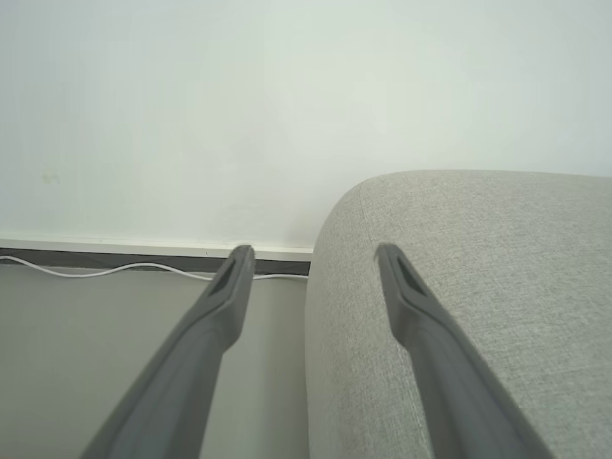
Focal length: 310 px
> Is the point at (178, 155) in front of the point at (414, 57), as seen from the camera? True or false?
False
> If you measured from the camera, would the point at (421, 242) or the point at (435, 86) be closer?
The point at (421, 242)
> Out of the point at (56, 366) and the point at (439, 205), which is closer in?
The point at (439, 205)
